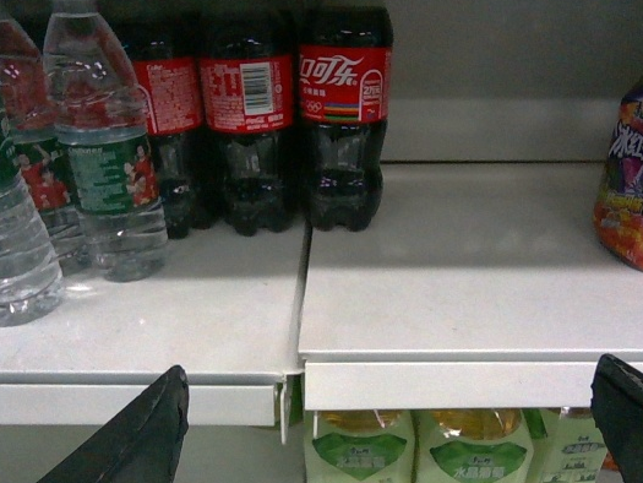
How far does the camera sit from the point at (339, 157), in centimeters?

42.1

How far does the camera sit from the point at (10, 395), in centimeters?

31.2

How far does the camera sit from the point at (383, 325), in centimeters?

32.7

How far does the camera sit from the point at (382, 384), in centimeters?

29.9

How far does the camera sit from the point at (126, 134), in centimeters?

35.8

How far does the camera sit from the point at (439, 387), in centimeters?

29.9

